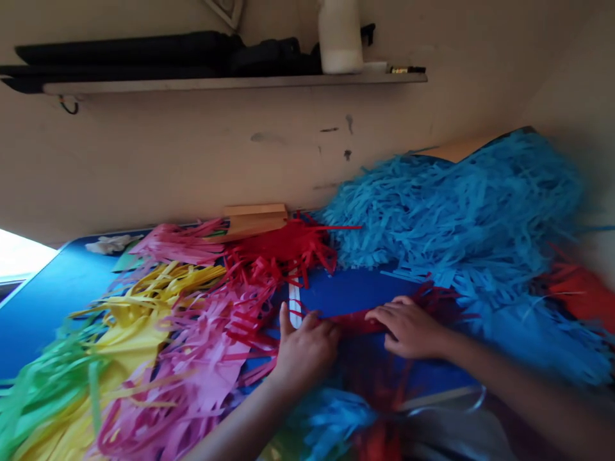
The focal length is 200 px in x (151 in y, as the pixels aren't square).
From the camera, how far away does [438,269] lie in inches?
15.20

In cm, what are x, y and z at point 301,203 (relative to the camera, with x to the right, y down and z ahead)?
(-1.4, -11.0, 64.4)

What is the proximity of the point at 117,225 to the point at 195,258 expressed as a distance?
32.5 centimetres

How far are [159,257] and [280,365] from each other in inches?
17.88

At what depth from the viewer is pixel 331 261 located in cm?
48.0

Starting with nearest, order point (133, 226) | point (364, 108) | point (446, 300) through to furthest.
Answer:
point (446, 300) → point (364, 108) → point (133, 226)

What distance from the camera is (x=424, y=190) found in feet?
1.255

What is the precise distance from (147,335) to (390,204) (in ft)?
1.863

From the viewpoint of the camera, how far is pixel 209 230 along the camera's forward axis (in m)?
0.633

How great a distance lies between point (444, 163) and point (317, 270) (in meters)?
0.423

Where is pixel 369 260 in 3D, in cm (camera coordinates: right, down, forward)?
(14.5, 9.3, 45.7)

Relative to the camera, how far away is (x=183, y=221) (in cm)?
70.4

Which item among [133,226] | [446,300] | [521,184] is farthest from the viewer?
[133,226]

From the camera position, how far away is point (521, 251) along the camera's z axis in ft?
1.029

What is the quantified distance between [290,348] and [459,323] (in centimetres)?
29.4

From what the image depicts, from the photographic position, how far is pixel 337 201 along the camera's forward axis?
505mm

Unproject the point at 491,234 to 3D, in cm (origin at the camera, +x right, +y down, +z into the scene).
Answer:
(36.5, 1.0, 34.0)

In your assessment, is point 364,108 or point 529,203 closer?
point 529,203

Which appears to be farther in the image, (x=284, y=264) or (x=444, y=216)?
(x=284, y=264)

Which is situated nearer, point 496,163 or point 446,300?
point 496,163

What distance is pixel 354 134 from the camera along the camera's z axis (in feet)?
1.511

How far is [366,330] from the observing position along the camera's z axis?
36.9 centimetres

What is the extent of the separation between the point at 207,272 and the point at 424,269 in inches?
19.53
